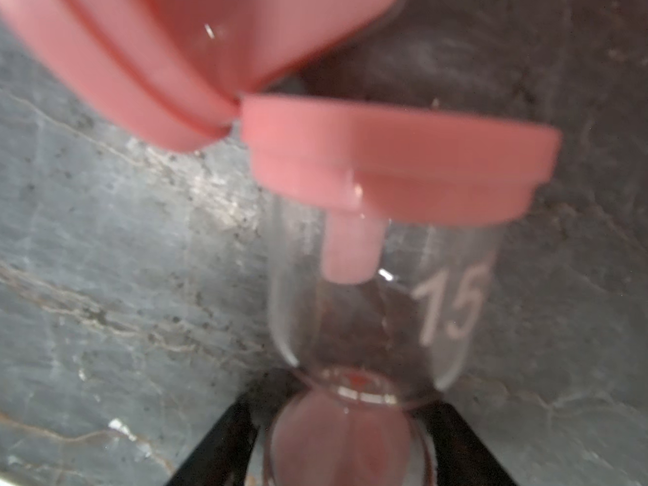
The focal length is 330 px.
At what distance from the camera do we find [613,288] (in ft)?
0.261

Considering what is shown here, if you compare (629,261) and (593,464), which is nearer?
(629,261)

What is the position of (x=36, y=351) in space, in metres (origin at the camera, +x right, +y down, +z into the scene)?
(-0.076, 0.027, 0.095)

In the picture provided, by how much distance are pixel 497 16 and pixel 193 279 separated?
0.284ft

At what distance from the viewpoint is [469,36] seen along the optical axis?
63 mm

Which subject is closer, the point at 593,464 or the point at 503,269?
the point at 503,269

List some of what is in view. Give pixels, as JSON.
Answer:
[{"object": "pink hourglass", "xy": [376, 291]}]

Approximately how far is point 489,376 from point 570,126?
0.064 m

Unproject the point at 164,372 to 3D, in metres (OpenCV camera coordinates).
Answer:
(-0.043, 0.033, 0.095)

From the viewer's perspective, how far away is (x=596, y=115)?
66 mm

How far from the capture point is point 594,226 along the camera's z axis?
0.074m

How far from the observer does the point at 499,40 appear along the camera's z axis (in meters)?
0.062

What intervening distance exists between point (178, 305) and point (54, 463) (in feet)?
0.225

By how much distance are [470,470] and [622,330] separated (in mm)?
57

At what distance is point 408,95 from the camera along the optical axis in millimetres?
67

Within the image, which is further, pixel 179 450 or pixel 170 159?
pixel 179 450

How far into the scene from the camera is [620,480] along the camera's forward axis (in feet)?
0.337

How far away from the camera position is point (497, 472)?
6.6cm
